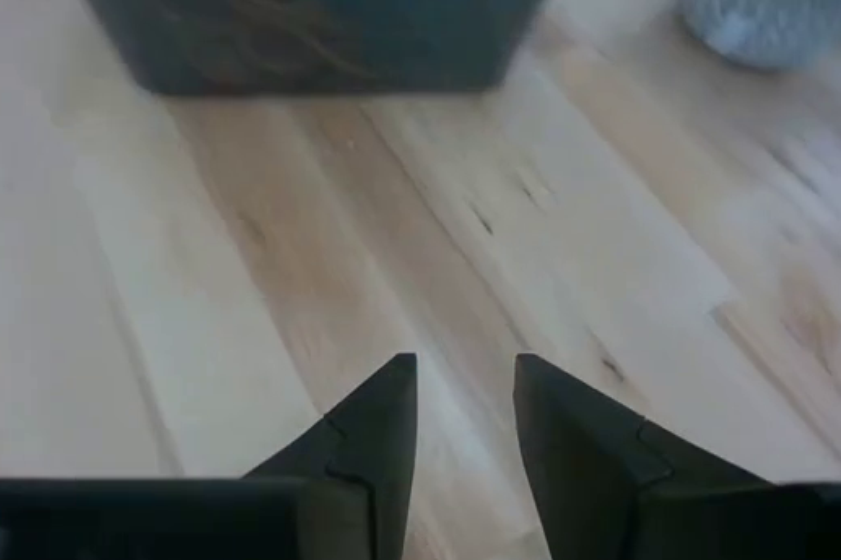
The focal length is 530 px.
gripper tip distance to the dark bin located at x=210, y=39 (centimetres) = 17.8
